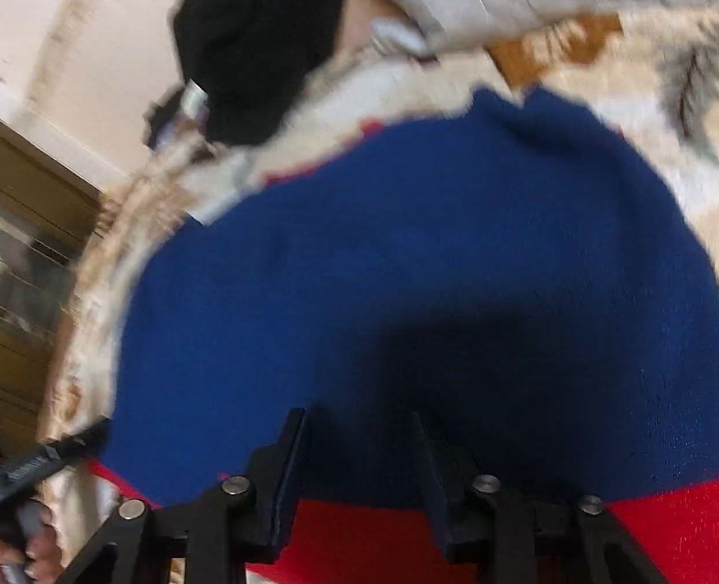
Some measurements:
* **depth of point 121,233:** 55.5 cm
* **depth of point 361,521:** 11.1 cm
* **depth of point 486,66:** 21.8 cm
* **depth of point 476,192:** 15.2 cm
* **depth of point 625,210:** 10.3 cm
